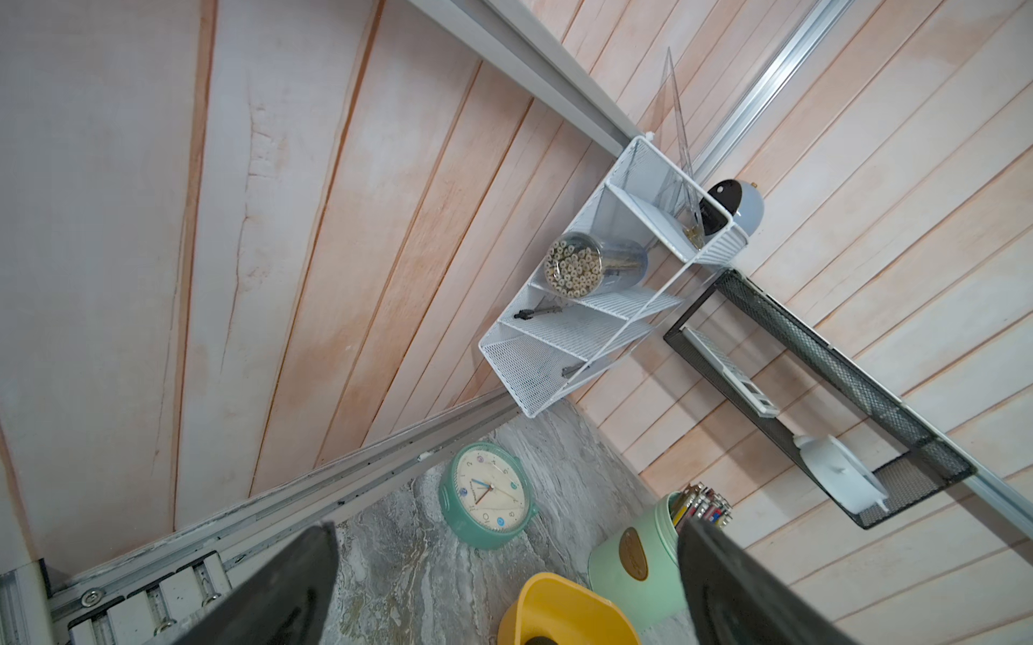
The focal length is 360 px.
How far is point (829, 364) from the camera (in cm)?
46.0
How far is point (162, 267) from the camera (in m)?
0.195
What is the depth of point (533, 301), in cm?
49.8
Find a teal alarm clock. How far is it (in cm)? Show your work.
Location: (486, 495)
Edge pixels: (449, 525), (521, 465)
Size in pixels = √((521 - 449)² + (525 - 465)²) = 94 px
Real size ≈ 12.7 cm
Distance from the camera = focal length × real size / size in pixels = 360 × 12.7 / 94 = 48.6 cm
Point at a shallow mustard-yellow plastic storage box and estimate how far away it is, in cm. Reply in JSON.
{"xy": [557, 610], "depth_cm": 40.2}
